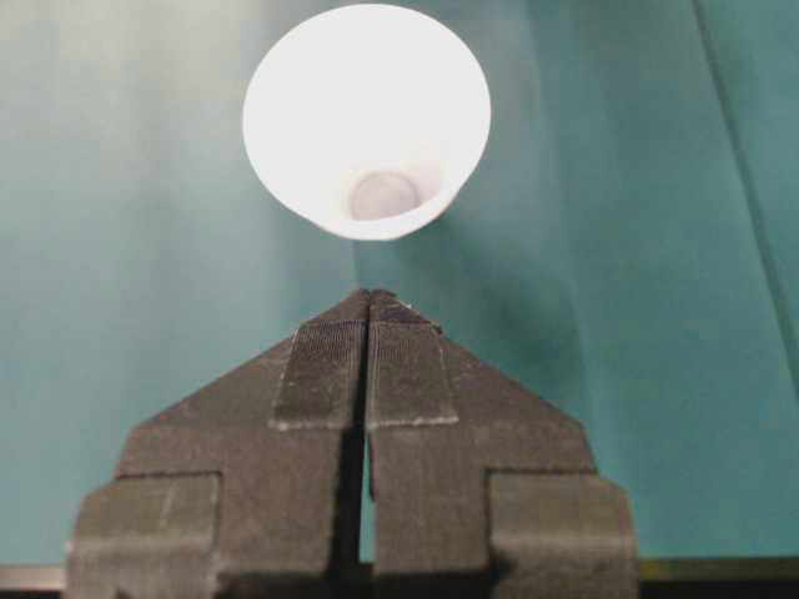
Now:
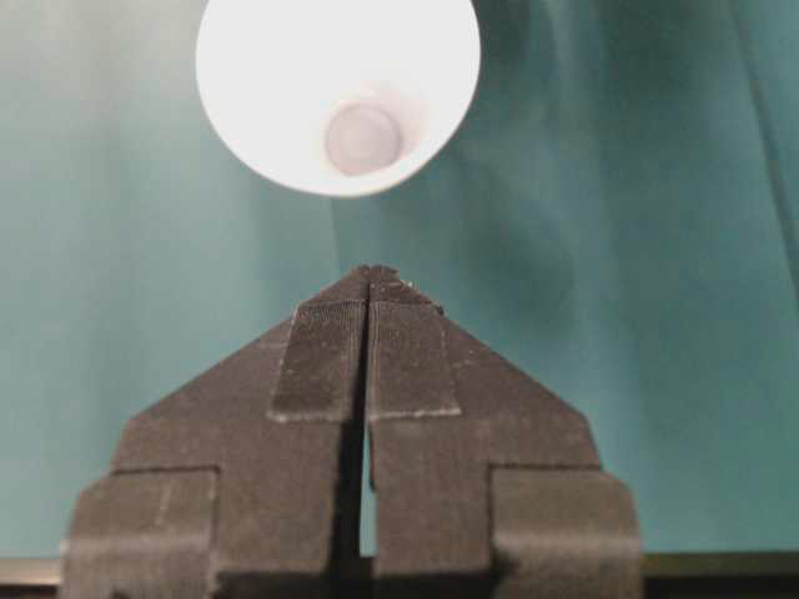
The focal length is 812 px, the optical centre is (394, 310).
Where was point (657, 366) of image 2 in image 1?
[654, 405]
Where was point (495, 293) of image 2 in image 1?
[502, 337]
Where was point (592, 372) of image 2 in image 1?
[594, 410]
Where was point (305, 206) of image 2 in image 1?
[331, 257]
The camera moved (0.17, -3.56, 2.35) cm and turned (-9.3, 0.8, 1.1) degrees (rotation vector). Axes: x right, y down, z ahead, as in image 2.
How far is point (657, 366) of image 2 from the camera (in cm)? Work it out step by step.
Match in image 1: (654, 405)
Lens distortion: small
Without the rotation = (654, 405) rotated by (9.3, -0.8, -1.1) degrees = (641, 268)
Disparity in y = 268 − 366 = -98 px
Pixels from centre = 268 − 310 = -42 px
Depth = (focal length × move down − pixels from centre × move ahead) ÷ disparity = (812 × (-3.56) − (-42) × 2.35) ÷ (-98) = (-2890.72 − (-98.7)) ÷ (-98) = -2792.02 ÷ (-98) = 28.5 cm
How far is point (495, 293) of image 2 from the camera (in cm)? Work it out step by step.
Match in image 1: (502, 337)
Lens distortion: small
Without the rotation = (502, 337) rotated by (9.3, -0.8, -1.1) degrees = (491, 203)
Disparity in y = 203 − 293 = -90 px
Pixels from centre = 203 − 310 = -107 px
Depth = (focal length × move down − pixels from centre × move ahead) ÷ disparity = (812 × (-3.56) − (-107) × 2.35) ÷ (-90) = (-2890.72 − (-251.45)) ÷ (-90) = -2639.27 ÷ (-90) = 29.3 cm
